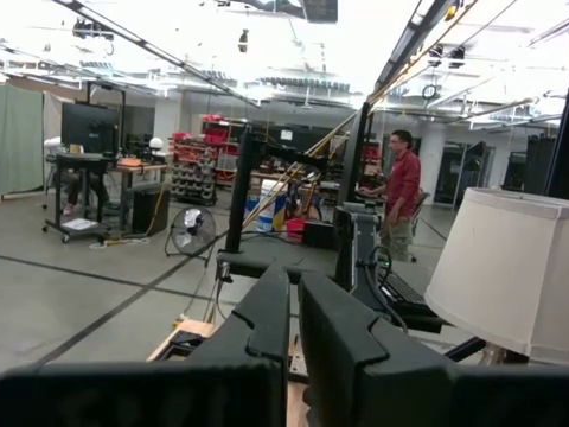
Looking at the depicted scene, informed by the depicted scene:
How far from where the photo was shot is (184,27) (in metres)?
4.68

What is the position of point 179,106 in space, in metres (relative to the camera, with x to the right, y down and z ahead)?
(-1.392, -1.417, 5.006)

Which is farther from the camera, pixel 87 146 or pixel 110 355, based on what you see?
pixel 87 146

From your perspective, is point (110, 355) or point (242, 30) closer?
point (110, 355)

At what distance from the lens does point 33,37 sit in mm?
4698

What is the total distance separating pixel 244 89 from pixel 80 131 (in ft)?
7.17

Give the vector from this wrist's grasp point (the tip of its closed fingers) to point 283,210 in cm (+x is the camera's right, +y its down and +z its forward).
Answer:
(-0.9, -3.2, 137.6)

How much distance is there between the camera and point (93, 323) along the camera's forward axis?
222.6 cm

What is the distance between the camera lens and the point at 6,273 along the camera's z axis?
2667 mm

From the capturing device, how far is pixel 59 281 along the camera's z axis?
2661 mm

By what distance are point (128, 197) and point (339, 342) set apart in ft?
13.35

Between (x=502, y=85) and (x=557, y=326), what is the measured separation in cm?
479.8

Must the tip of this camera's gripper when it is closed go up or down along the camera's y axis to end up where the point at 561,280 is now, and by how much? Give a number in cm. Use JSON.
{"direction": "down", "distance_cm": 6.4}

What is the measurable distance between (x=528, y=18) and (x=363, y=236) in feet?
14.61

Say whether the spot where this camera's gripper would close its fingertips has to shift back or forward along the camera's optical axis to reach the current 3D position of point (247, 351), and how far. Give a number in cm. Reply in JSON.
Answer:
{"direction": "back", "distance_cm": 4.9}

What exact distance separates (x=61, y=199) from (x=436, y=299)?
381.6cm

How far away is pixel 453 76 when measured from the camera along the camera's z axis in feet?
15.12

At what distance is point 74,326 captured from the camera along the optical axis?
216.7 centimetres

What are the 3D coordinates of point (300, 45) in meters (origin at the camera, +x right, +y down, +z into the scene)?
(0.182, -1.991, 4.580)

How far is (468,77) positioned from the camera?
456.9 cm

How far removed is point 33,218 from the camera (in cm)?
391.2

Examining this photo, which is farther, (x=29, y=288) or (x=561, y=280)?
(x=29, y=288)

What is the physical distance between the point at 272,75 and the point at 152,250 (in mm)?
2660

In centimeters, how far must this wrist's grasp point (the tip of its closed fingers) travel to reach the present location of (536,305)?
52.8

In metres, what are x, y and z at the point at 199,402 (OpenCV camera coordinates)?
(-0.008, 0.018, 0.035)

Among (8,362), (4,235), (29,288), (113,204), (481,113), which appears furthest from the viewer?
(481,113)

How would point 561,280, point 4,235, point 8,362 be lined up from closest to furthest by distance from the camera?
point 561,280
point 8,362
point 4,235
